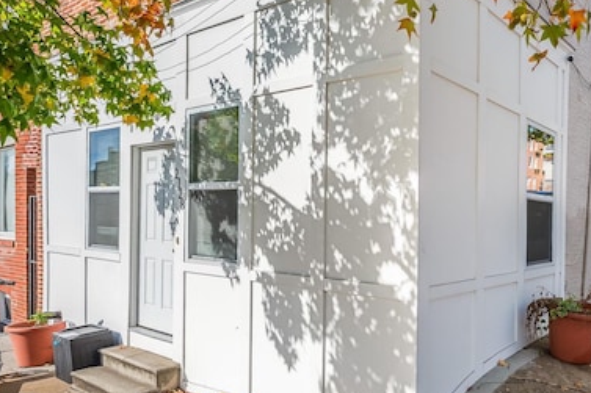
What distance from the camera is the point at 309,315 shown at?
4447 millimetres

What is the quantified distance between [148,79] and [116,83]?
45 centimetres

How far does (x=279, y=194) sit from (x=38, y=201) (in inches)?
213

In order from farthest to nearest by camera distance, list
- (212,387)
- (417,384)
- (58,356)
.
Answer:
(58,356) > (212,387) > (417,384)

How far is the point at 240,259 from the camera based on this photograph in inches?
198

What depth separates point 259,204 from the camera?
494cm

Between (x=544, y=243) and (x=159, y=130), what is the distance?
5.03 meters

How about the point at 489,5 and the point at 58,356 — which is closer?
the point at 489,5

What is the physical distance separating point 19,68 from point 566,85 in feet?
21.7

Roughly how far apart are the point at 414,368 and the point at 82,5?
704cm

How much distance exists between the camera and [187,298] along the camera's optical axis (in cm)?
560

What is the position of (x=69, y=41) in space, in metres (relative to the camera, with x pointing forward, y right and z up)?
(4.92, -2.06, 1.42)

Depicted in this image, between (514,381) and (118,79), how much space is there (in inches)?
191

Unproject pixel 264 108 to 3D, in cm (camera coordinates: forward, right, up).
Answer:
(497, -29, 84)

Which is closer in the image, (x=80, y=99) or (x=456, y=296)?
(x=456, y=296)

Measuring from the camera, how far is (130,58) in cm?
673

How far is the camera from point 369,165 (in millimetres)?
4142

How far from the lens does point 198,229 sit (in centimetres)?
565

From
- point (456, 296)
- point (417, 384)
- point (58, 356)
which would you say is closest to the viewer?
point (417, 384)

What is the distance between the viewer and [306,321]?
4471mm

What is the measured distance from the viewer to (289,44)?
4.79 meters

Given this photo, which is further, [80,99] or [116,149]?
[116,149]

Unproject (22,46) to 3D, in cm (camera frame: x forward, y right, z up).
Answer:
(344, -173, 96)
